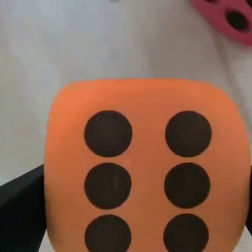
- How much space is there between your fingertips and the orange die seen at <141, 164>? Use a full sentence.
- Measured from the fingertips, the orange die seen at <141, 164> is 0.03 m away.
